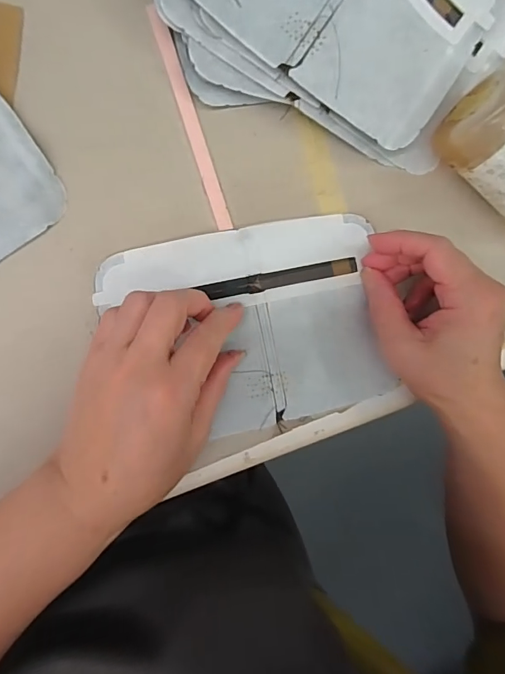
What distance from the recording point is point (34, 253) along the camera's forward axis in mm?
268

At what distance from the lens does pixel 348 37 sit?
0.833 ft

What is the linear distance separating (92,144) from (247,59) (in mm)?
112

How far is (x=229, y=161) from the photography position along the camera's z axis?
0.283 metres

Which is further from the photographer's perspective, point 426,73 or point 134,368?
point 426,73

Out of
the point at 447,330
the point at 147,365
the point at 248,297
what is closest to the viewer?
the point at 147,365

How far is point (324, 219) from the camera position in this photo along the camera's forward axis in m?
0.296

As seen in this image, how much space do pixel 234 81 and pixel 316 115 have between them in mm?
57

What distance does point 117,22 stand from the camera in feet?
0.871

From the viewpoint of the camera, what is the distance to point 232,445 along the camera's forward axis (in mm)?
296

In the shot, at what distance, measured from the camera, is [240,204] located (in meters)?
0.287

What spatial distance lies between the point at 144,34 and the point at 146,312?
0.186 metres

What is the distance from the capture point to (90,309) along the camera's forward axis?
27.5 cm

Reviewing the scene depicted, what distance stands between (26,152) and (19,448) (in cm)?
18.1

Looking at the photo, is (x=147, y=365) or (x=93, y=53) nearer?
(x=147, y=365)

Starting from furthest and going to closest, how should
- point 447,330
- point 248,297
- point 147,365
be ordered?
point 248,297 > point 447,330 > point 147,365

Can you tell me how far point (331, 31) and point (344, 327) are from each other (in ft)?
0.621

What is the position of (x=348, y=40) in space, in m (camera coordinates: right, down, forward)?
(0.059, -0.184, 0.255)

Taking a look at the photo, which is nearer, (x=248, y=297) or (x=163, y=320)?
(x=163, y=320)

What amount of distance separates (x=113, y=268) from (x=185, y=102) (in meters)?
0.119

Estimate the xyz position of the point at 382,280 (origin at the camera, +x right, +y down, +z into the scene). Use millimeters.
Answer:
(87, -39, 291)

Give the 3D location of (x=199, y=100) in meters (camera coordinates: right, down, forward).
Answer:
(-0.035, -0.156, 0.272)

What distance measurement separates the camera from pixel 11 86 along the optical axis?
0.255m
